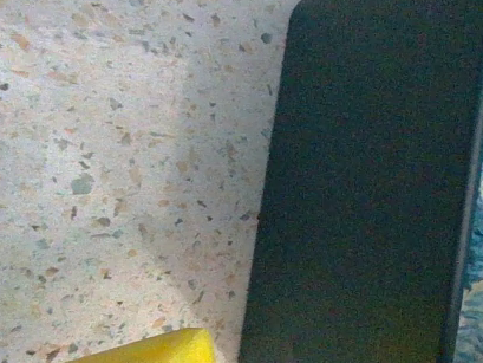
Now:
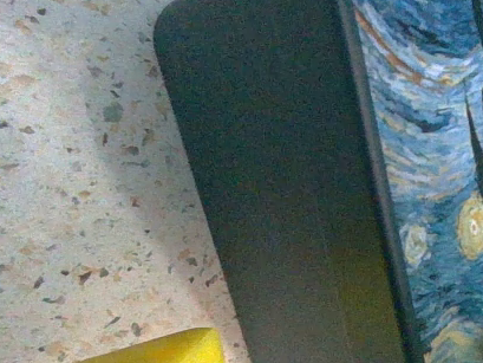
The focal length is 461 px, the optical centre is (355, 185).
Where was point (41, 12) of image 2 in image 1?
[3, 87]
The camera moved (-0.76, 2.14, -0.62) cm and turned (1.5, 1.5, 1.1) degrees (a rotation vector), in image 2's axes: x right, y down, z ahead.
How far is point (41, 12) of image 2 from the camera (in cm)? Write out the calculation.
Match in image 1: (3, 87)
Lens distortion: small
With the camera's turn undone = (3, 87) rotated by (-1.5, -1.5, -1.1) degrees = (-16, 105)
Shift in y = 105 − 12 = 93 px
Pixels from centre = 105 − 185 = -80 px
Depth = (focal length × move down − pixels from centre × move ahead) / shift = (461 × 2.14 − (-80) × (-0.62)) / 93 = (986.54 − 49.6) / 93 = 936.94 / 93 = 10.1 cm
